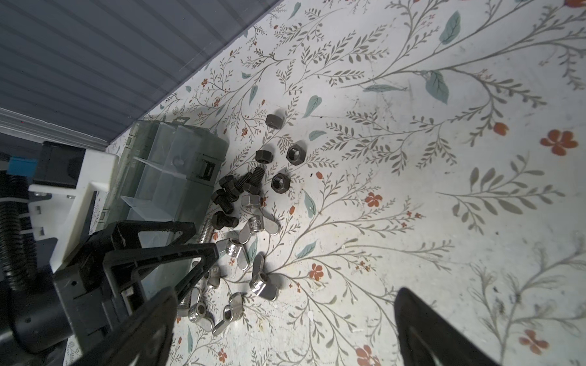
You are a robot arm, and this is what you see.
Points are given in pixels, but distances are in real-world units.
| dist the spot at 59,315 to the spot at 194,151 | 0.206 metres |
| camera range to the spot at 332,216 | 0.234 metres |
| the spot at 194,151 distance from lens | 0.311 metres |
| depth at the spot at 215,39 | 0.442 metres |
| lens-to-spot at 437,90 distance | 0.203 metres |
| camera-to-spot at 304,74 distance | 0.293 metres |
